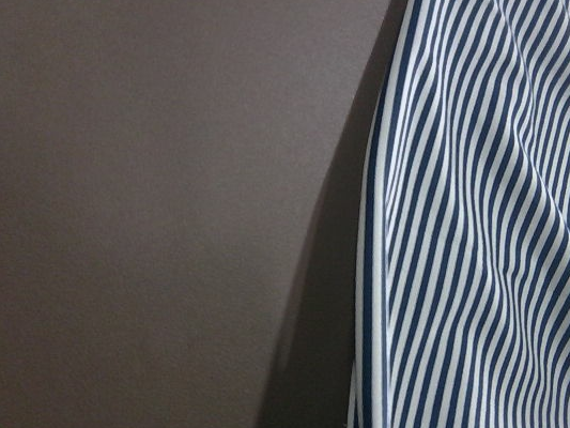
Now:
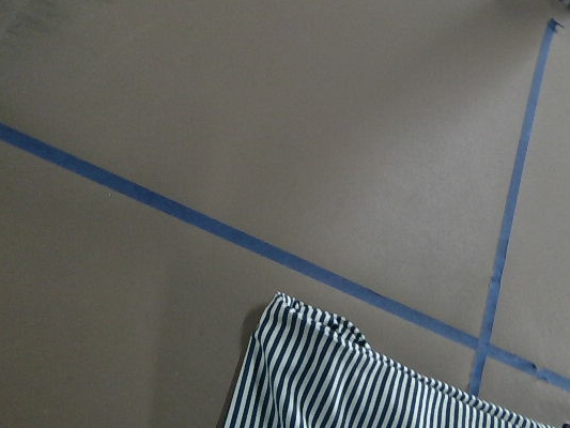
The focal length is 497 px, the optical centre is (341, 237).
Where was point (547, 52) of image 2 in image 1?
out of view
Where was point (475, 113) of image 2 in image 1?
out of view
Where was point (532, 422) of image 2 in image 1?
out of view
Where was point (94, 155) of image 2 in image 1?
out of view
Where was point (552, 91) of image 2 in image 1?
out of view
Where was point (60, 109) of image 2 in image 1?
out of view
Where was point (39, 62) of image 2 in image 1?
out of view
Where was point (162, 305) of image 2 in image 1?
out of view
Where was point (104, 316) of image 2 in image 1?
out of view
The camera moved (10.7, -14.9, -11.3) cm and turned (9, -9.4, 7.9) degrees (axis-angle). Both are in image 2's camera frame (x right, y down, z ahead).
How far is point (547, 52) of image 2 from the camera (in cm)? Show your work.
In image 1: out of view, so can't triangulate
Estimated depth ≈ 49.7 cm
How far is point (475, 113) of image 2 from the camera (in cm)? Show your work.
In image 1: out of view, so can't triangulate
Estimated depth ≈ 44.2 cm
